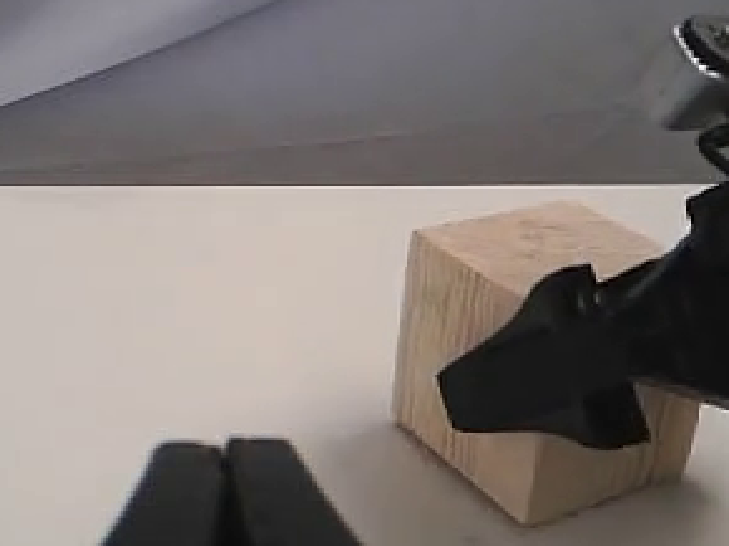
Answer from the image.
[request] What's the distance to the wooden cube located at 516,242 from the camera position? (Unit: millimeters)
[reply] 444 mm
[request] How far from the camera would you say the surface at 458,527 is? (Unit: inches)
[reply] 17.0 in
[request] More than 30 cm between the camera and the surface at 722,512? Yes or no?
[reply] Yes
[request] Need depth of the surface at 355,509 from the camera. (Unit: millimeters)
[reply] 430 mm
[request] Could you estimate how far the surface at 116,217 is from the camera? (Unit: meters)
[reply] 0.628 m
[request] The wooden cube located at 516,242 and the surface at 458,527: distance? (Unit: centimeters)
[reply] 10.0 cm
